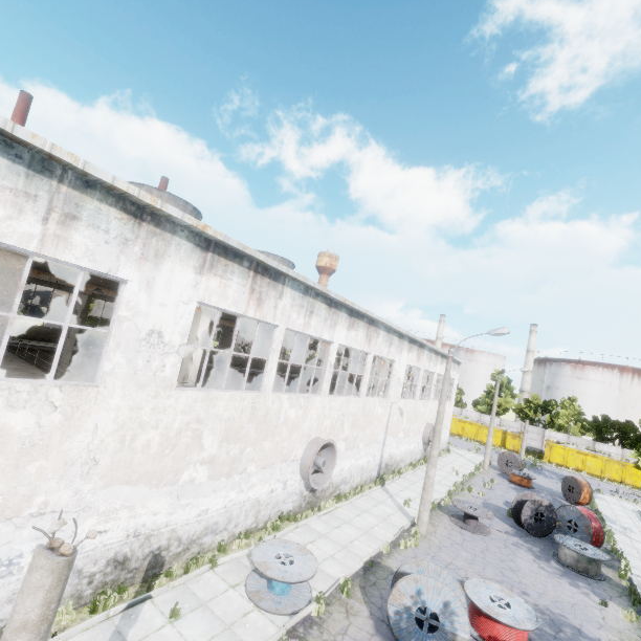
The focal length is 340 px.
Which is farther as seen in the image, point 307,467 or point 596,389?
point 596,389

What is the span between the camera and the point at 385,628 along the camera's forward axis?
9.51 meters

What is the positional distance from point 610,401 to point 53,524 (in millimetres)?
93704

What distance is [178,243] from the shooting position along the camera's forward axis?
361 inches

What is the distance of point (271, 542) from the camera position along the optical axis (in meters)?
11.0

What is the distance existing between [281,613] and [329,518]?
21.3 feet

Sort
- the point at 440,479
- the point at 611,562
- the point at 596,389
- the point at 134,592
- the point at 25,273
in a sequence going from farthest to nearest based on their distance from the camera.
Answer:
the point at 596,389 > the point at 440,479 > the point at 611,562 > the point at 134,592 > the point at 25,273

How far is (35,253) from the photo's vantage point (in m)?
6.83

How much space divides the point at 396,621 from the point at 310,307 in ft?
34.3

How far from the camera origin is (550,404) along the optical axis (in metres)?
54.0

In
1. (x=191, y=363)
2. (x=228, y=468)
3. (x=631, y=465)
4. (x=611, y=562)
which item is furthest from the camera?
(x=631, y=465)

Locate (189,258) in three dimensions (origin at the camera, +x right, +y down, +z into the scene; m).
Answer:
(-3.72, -1.75, 9.46)

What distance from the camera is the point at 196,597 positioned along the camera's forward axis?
9.17 m

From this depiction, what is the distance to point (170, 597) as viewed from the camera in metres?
8.98

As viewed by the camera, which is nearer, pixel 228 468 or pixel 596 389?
pixel 228 468

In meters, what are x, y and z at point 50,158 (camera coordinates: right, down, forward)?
(-5.38, -3.22, 6.67)

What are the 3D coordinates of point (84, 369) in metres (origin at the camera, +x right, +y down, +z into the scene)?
(-16.85, 3.49, 23.75)

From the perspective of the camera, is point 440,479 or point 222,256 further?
point 440,479

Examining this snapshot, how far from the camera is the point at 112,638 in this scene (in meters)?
7.50

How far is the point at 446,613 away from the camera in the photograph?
8618mm

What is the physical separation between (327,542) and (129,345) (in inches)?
431

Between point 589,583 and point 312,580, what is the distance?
12.8m

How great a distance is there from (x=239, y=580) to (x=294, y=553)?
1803mm
